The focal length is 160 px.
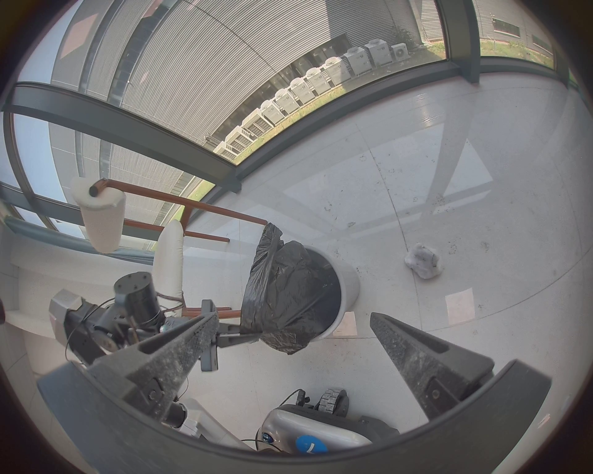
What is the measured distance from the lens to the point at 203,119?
607 millimetres

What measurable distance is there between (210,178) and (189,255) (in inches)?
35.54

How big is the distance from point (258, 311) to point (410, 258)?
16.86 inches

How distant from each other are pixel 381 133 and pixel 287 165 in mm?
468

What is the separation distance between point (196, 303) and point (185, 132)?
4.014ft

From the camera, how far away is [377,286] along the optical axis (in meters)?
0.46

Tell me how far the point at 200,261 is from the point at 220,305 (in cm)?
44.6

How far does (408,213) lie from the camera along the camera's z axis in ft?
1.44

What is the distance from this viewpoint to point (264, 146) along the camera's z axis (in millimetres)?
840

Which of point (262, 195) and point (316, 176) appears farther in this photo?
point (262, 195)

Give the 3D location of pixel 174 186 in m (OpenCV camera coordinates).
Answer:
(-0.938, -0.383, 1.009)

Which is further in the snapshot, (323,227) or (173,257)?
(323,227)

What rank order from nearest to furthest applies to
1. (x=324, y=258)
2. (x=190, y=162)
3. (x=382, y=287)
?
(x=324, y=258), (x=382, y=287), (x=190, y=162)

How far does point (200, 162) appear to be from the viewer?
0.74 m

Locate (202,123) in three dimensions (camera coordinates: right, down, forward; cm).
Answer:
(-47.3, -57.5, 62.8)

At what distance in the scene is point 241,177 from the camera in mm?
970

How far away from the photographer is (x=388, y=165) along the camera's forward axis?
49.5cm

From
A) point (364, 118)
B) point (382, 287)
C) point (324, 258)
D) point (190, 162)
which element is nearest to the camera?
point (324, 258)

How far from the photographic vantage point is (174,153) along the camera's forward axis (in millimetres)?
618

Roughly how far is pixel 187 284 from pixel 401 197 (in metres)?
1.69

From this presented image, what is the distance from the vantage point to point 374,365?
40.4 cm

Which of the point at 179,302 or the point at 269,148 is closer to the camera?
the point at 179,302

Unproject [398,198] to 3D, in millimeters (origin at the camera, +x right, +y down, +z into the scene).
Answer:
(340, -126, 464)
